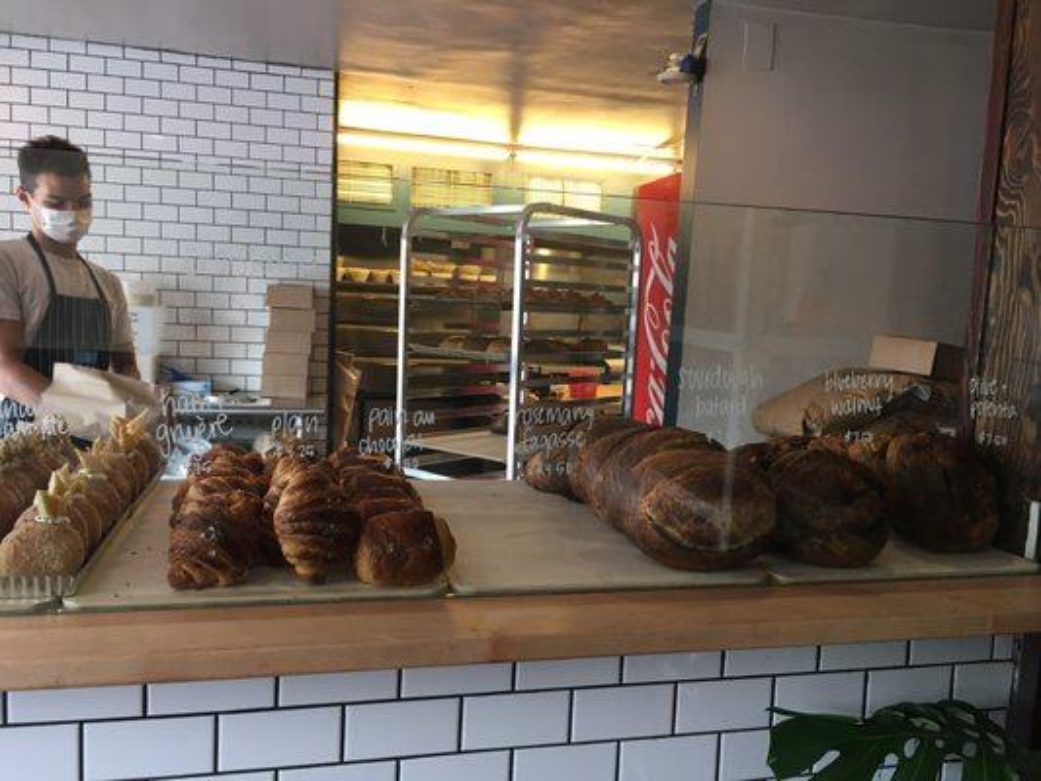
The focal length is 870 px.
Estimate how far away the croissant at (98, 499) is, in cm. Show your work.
Edges: (79, 467), (114, 523)
True size ≈ 7.3 cm
Size in pixels = √((114 − 79)² + (523 − 467)²) = 66 px
Depth = focal length × true size ÷ size in pixels = 870 × 7.3 ÷ 66 = 96.2 cm
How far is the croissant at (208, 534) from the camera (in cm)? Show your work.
Edges: (213, 494), (213, 588)
True size ≈ 9.6 cm
Size in pixels = 588 − 494 = 94 px
Depth = focal length × true size ÷ size in pixels = 870 × 9.6 ÷ 94 = 88.9 cm
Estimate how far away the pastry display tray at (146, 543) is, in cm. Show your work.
Edges: (64, 598), (446, 586)
True size ≈ 40.0 cm
Size in pixels = √((446 − 64)² + (598 − 586)²) = 382 px
Depth = focal length × true size ÷ size in pixels = 870 × 40.0 ÷ 382 = 91.1 cm
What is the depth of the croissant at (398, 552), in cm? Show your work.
Edges: (356, 549), (455, 548)
True size ≈ 10.5 cm
Size in pixels = √((455 − 356)² + (549 − 548)²) = 99 px
Depth = focal length × true size ÷ size in pixels = 870 × 10.5 ÷ 99 = 92.3 cm
